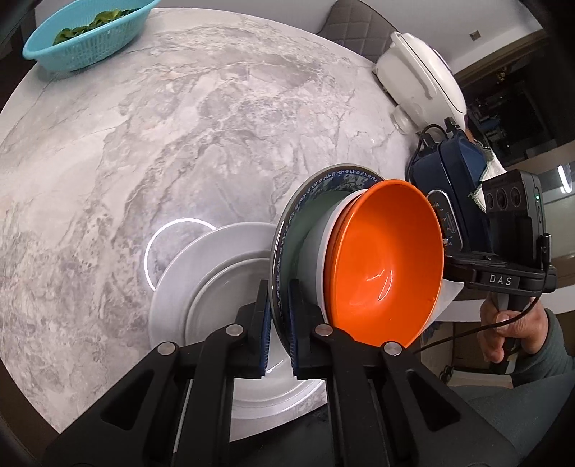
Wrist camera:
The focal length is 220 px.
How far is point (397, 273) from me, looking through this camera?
15.7 cm

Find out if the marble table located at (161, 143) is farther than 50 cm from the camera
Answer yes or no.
no

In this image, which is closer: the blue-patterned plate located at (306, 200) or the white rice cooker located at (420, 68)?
the blue-patterned plate

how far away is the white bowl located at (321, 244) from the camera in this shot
10.6 cm

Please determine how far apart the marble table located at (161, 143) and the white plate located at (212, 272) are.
16.0 cm

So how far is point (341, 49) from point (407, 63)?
20.4 cm

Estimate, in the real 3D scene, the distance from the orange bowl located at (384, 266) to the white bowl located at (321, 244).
8.2 cm

